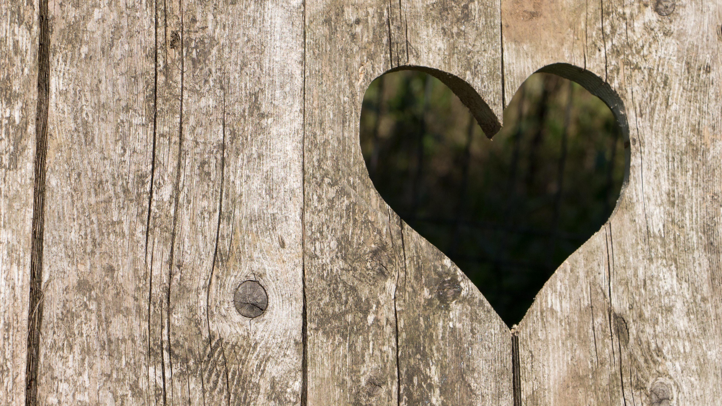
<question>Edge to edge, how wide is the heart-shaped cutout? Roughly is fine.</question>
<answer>6 in</answer>
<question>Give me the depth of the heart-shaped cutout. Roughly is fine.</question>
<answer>15 in</answer>
